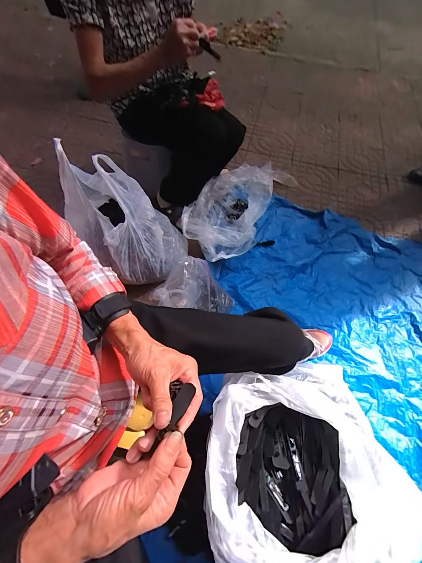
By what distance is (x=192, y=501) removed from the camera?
0.60 m

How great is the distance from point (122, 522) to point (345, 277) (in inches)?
40.25

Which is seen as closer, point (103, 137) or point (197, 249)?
point (197, 249)

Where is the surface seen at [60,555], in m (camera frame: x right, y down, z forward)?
(-0.120, 0.219, 0.196)

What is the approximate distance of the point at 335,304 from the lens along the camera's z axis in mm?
931

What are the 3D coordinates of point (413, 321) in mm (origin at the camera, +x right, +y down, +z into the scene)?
(753, 150, 916)

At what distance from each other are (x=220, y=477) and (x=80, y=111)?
182.2cm

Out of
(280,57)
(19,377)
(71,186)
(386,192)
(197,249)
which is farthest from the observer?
(280,57)

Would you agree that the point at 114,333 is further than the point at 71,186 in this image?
No

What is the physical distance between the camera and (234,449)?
0.38 meters

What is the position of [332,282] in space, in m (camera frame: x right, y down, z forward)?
(0.477, 0.006, 0.967)

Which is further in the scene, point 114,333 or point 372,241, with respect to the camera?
point 372,241

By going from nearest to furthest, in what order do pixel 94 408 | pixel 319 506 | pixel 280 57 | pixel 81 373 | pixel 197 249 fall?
pixel 81 373, pixel 94 408, pixel 319 506, pixel 197 249, pixel 280 57

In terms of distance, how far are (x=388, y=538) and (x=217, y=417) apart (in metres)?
0.29

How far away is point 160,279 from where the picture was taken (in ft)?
2.78

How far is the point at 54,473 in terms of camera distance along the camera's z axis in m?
0.25

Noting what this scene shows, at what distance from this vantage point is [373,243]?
3.458 feet

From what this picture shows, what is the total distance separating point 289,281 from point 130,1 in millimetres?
955

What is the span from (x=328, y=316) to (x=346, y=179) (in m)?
0.86

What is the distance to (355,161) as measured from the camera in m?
1.41

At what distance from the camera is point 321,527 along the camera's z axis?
367 mm

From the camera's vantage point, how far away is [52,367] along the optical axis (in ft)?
0.67

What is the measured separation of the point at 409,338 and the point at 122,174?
43.82 inches
